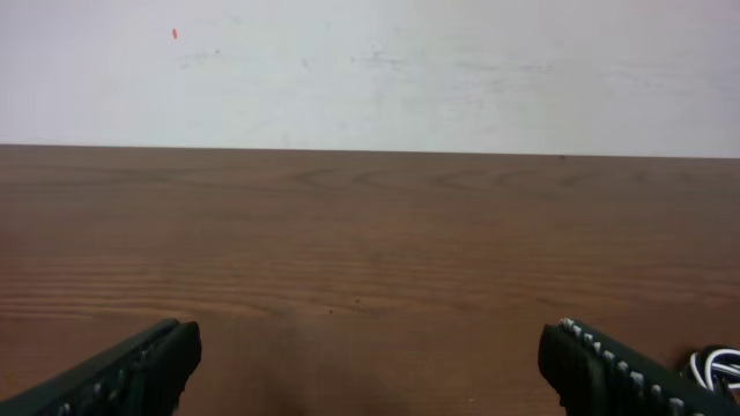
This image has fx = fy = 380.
sensor-to-surface at [95, 302] distance - 31.1 centimeters
the surface at [584, 236] depth (from camera) - 44.1 centimeters
closest to lens, the surface at [702, 150] or the white wall at [370, 69] - the white wall at [370, 69]
distance from the white wall at [370, 69] to the surface at [318, 182] - 18.8 centimeters
camera-to-surface at [182, 176] distance - 50.7 centimeters
deeper of the surface at [318, 182] and the surface at [486, 332] - the surface at [318, 182]
